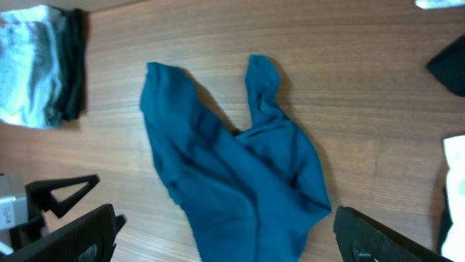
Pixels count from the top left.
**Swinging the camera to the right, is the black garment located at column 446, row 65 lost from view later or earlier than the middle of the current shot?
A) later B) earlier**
A)

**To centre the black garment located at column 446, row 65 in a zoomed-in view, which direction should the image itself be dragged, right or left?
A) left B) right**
A)

